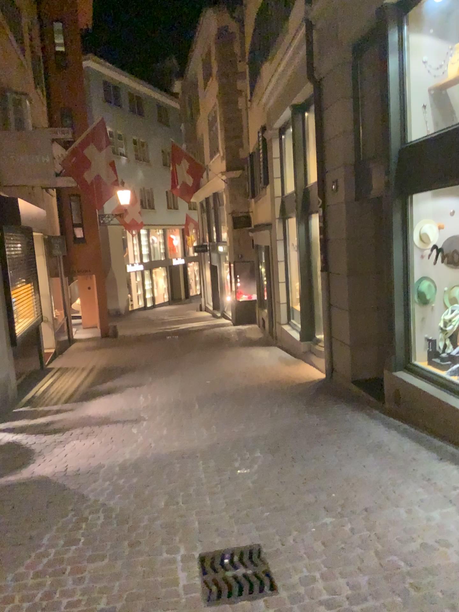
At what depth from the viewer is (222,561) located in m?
2.88

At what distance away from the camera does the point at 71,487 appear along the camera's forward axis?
4.03 m

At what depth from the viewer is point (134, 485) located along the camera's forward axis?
4008mm

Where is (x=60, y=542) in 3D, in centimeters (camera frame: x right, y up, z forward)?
(-105, -152, 317)

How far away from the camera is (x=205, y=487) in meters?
3.89

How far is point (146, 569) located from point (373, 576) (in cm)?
122

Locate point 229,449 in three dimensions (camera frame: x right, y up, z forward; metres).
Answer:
(0.01, -1.39, 4.70)

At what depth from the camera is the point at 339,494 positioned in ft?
11.7

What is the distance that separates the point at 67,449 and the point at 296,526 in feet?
8.72

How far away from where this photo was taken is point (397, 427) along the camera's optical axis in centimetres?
488

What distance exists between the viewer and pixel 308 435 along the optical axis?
4.86 meters

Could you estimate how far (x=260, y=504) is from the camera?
354 cm

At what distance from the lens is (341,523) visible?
3.17m

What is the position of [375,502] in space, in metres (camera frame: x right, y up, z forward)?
(0.99, -1.36, 3.42)
